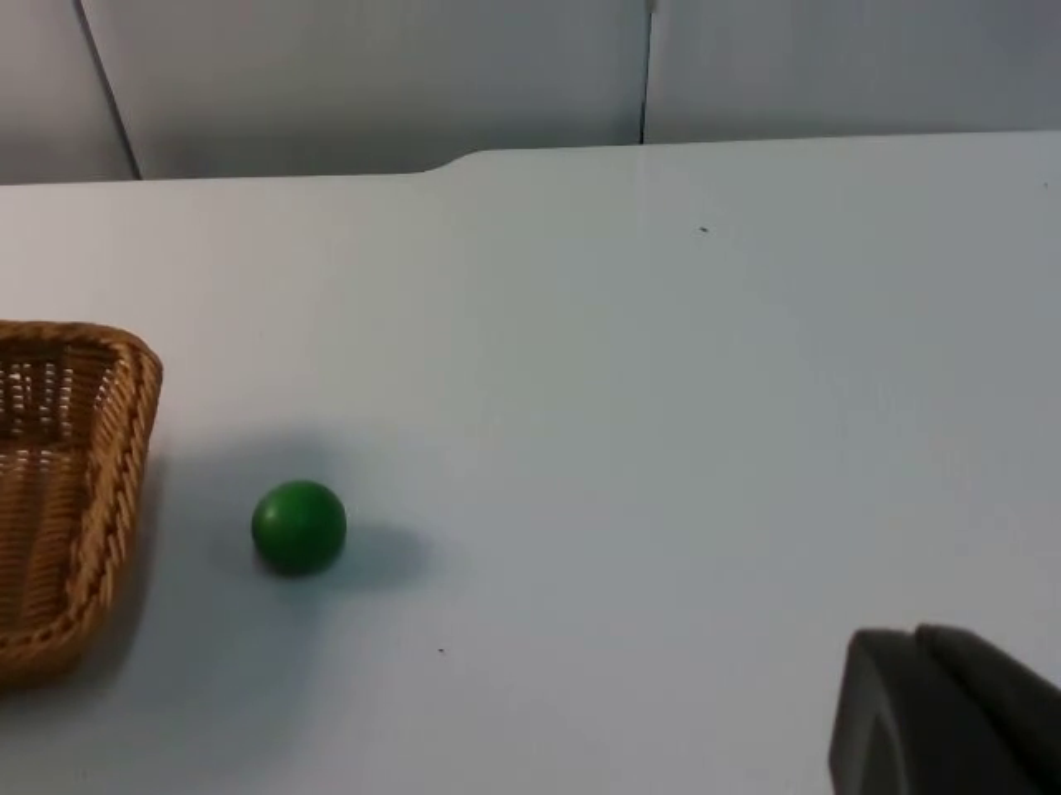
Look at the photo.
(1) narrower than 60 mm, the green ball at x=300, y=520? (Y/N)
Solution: Y.
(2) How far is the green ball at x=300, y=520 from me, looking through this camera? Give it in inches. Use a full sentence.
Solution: From where the picture was taken, the green ball at x=300, y=520 is about 18.3 in away.
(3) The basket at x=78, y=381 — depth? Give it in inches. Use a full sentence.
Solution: Measured from the camera, the basket at x=78, y=381 is 20.4 in away.
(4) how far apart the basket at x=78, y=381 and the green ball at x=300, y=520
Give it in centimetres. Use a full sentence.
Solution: Measured in 3D, the distance from the basket at x=78, y=381 to the green ball at x=300, y=520 is 15.0 cm.
